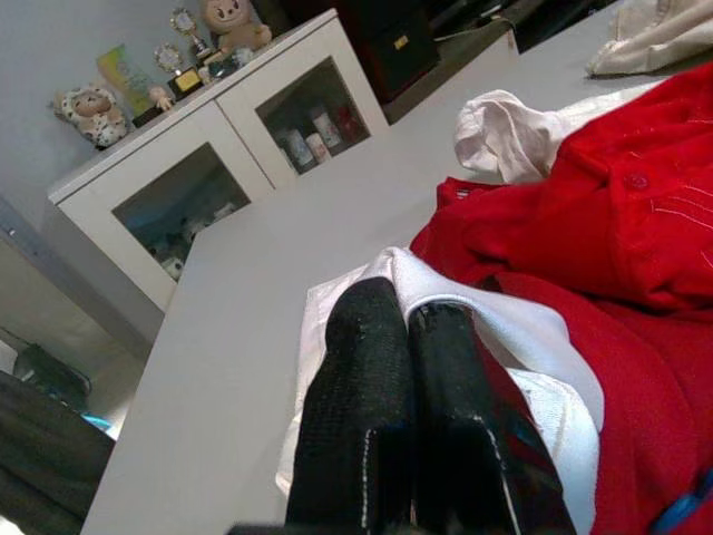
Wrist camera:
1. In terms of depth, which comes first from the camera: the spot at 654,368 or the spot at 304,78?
the spot at 654,368
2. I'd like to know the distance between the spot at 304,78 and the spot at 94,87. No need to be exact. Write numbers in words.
fifty-five centimetres
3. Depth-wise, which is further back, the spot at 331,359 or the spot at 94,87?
the spot at 94,87
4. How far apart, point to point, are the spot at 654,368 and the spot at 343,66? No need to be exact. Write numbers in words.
one hundred eleven centimetres
